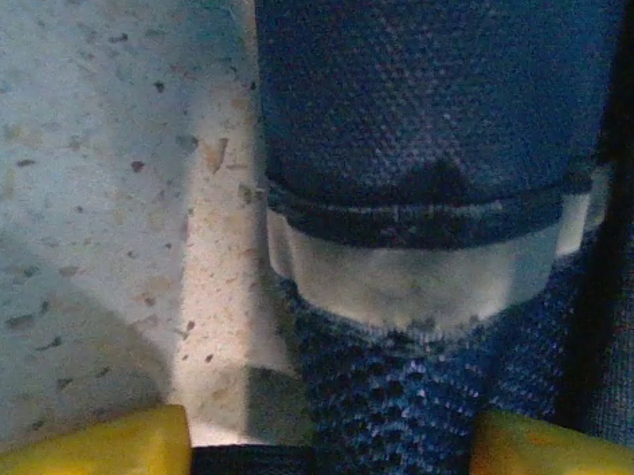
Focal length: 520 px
- sensor-to-surface at (532,146) distance: 8 centimetres
- range to the surface at (316,400): 9 centimetres
- the surface at (348,460) / the surface at (461,224) distance: 5 centimetres
- the surface at (348,460) z-depth: 9 centimetres
- camera range to the surface at (203,192): 9 centimetres
- the surface at (532,146) to the surface at (316,400) dist: 5 centimetres
